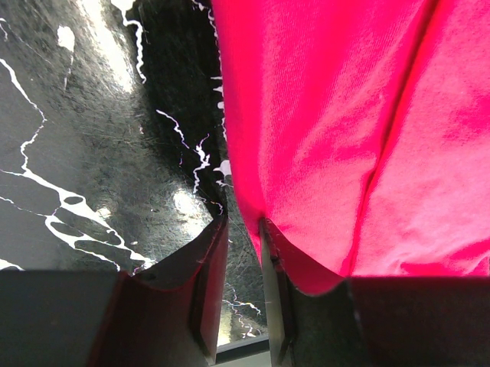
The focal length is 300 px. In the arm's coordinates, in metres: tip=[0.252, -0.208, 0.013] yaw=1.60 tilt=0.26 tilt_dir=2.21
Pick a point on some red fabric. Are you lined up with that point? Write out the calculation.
Red fabric: at (357, 99)
Where the gripper would land: (241, 222)
Offset right in the image ≈ 0.044 m
Offset up in the image ≈ 0.065 m
Image right, in the arm's axes = (cos(yaw), sin(yaw)) = (cos(1.60), sin(1.60)) = (-0.029, 1.000)
Image up, in the arm's axes = (-sin(yaw), cos(yaw)) = (-1.000, -0.029)
Move = offset right · image right + offset up · image up = 0.044 · (-0.029, 1.000) + 0.065 · (-1.000, -0.029) = (-0.066, 0.042) m
Target = tip + move = (0.252, -0.208) + (-0.066, 0.042) = (0.186, -0.166) m
Length of the move = √((-0.066)² + 0.042²) = 0.078 m
Lined up (within 0.02 m)? 0.078 ≥ 0.02, so no
